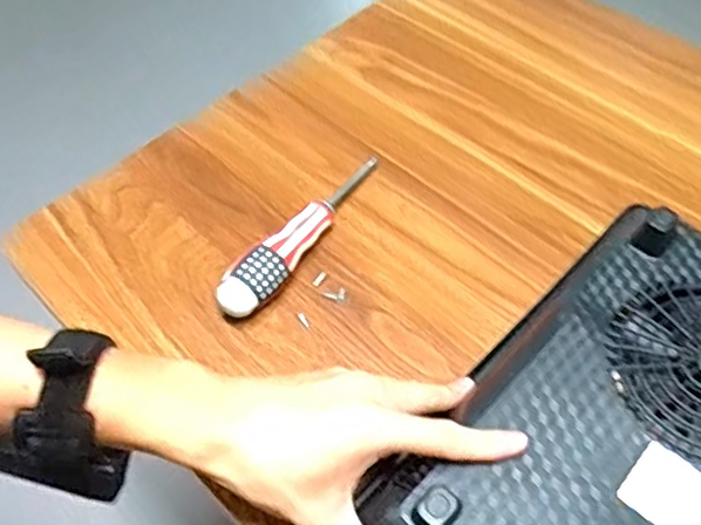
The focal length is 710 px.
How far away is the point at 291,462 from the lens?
1.158ft

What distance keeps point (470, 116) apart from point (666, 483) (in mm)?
366

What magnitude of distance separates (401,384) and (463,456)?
5.7 cm

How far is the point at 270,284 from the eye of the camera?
0.498m

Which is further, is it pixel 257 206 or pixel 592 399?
pixel 257 206

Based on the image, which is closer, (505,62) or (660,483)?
(660,483)

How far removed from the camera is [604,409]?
403 mm

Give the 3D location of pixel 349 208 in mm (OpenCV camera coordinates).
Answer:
(0, -44, 566)

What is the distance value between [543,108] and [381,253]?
226 millimetres

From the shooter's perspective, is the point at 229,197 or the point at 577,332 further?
the point at 229,197

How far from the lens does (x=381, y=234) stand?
0.553 meters

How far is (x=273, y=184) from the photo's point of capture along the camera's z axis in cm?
58.5

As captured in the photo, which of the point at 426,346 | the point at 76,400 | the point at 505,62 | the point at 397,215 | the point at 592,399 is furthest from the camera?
the point at 505,62

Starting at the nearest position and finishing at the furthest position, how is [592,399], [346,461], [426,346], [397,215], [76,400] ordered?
1. [76,400]
2. [346,461]
3. [592,399]
4. [426,346]
5. [397,215]

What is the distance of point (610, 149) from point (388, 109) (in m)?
0.198

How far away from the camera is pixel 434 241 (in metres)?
0.549

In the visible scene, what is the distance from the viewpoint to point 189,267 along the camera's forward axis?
0.540 m

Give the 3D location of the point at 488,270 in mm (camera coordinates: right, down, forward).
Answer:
(103, 6, 529)

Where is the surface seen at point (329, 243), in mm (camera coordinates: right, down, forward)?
(-16, -15, 541)

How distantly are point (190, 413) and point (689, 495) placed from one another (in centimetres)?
26.5

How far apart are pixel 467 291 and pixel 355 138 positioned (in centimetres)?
17.9

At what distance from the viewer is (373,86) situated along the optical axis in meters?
0.663

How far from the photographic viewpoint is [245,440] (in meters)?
0.349
